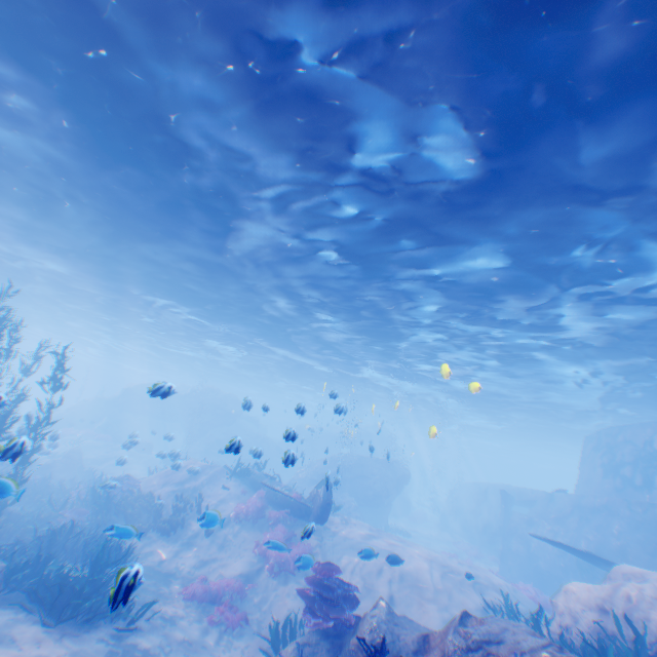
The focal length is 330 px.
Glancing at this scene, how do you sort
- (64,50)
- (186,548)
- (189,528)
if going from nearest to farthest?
1. (64,50)
2. (186,548)
3. (189,528)

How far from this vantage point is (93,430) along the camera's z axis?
3338cm

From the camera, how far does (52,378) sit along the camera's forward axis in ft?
41.8

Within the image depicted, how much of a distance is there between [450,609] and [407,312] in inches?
454

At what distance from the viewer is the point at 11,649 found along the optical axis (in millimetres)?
6023

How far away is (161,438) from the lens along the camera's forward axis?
43.6 metres

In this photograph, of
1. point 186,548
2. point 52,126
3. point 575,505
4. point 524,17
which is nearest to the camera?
point 524,17

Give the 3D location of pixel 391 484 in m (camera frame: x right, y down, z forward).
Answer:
(5.56, 13.71, 28.95)

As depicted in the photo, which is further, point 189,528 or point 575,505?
point 575,505

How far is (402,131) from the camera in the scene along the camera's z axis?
7.63m

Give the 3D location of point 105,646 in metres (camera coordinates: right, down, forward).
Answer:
(-4.84, 6.88, 7.12)

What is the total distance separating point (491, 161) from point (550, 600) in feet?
40.4

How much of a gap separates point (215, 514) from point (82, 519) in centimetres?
1013

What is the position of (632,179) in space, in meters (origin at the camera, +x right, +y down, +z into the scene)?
(7.03, -3.45, 7.59)

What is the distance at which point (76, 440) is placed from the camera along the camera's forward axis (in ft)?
94.8

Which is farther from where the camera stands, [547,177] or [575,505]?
[575,505]

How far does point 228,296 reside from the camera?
63.4ft

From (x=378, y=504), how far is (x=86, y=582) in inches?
956

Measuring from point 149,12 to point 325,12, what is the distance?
3.52 meters

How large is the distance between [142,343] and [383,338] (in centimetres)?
3101

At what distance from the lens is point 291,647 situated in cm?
747

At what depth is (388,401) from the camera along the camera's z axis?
42250 millimetres

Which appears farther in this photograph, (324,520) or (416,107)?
(324,520)
